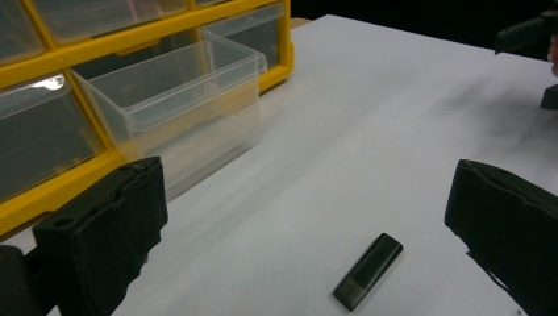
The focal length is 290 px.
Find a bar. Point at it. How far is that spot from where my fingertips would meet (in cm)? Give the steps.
Where the fingertips would meet: pixel (303, 177), depth ~ 11.4 cm
Bar: pixel (367, 271), depth ~ 19.4 cm
Ahead = object depth - fingertip depth = 19.4 - 11.4 = 8.0 cm
Right of the fingertips ~ 5.1 cm
Down from the fingertips ~ 7.0 cm
Total distance = sqrt(ahead**2 + right**2 + down**2) = sqrt(8.0**2 + 5.1**2 + 7.0**2) = 11.8 cm
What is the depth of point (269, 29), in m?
0.35
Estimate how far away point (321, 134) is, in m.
0.32
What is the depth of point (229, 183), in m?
0.27
